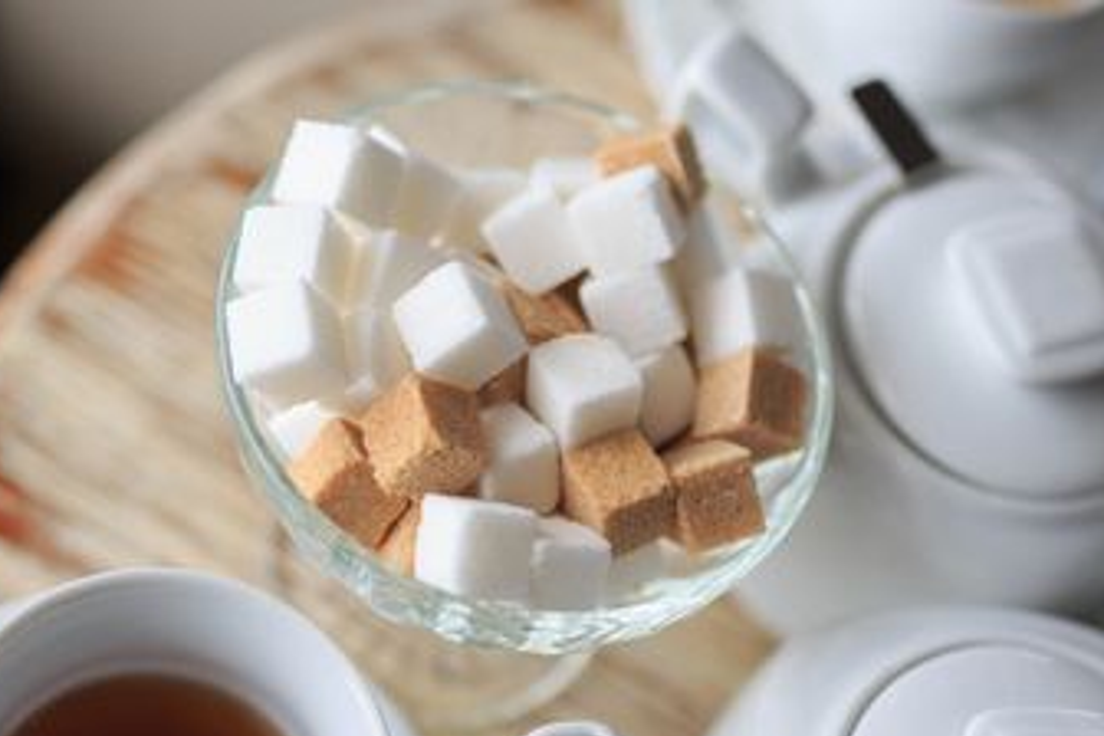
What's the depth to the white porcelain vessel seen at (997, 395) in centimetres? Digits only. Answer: 52.6
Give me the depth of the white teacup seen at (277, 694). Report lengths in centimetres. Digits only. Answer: 51.3
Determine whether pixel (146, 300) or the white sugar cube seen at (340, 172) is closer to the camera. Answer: white sugar cube seen at (340, 172)
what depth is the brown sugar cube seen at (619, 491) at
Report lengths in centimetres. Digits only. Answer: 50.0
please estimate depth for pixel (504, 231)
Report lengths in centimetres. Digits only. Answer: 51.6
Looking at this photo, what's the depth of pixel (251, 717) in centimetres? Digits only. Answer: 51.9
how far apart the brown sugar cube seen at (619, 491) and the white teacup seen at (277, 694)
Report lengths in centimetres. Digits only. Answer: 7.4
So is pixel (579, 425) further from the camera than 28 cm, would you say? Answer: Yes
